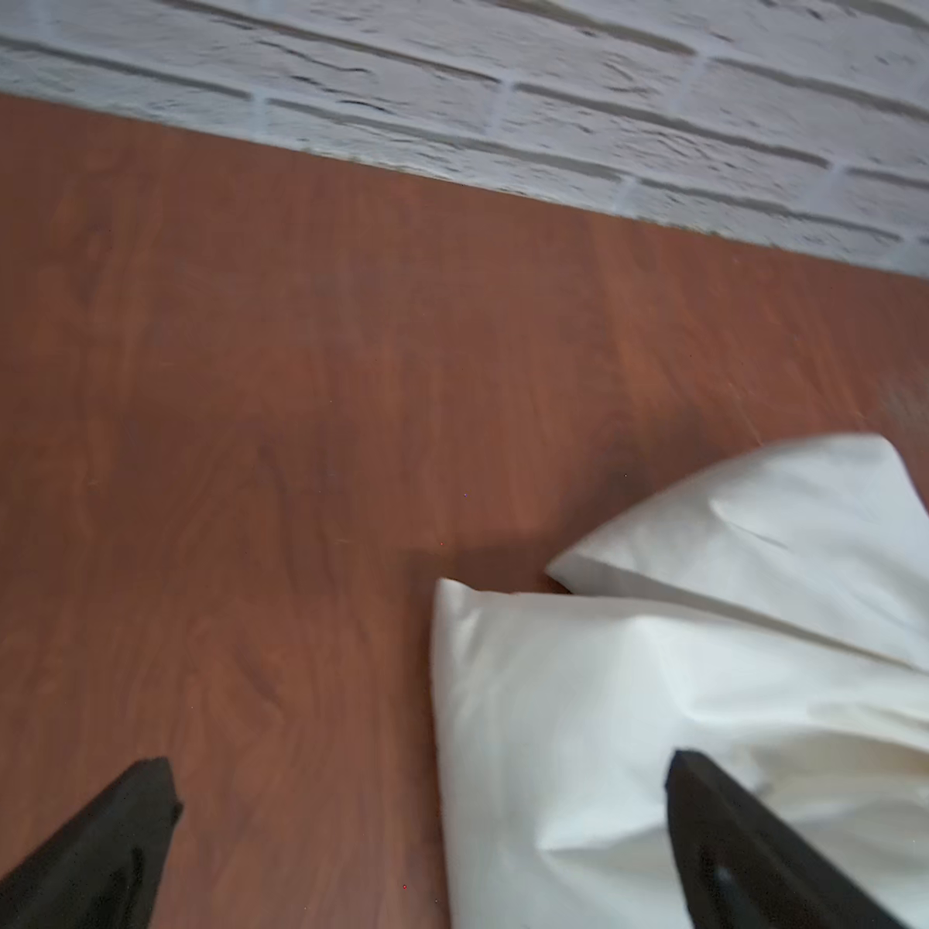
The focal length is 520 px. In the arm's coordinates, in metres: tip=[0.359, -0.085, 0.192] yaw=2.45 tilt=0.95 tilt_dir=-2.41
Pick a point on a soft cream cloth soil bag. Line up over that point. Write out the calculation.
Soft cream cloth soil bag: pixel (803, 656)
Spot straight below the gripper: (347, 766)
Error right in the picture: about 0.188 m
Error up in the picture: about 0.039 m
Picture right, in the arm's axes = (cos(yaw), sin(yaw)) = (cos(2.45), sin(2.45)) = (-0.770, 0.638)
Picture up, in the arm's axes = (-sin(yaw), cos(yaw)) = (-0.638, -0.770)
Move = error right * picture right + error up * picture up = 0.188 * (-0.770, 0.638) + 0.039 * (-0.638, -0.770) = (-0.170, 0.090) m
Target = tip + move = (0.359, -0.085) + (-0.170, 0.090) = (0.189, 0.005) m
Length of the move = sqrt((-0.170)^2 + 0.090^2) = 0.192 m
Lined up to begin with (within 0.02 m)? 0.192 >= 0.02, so no
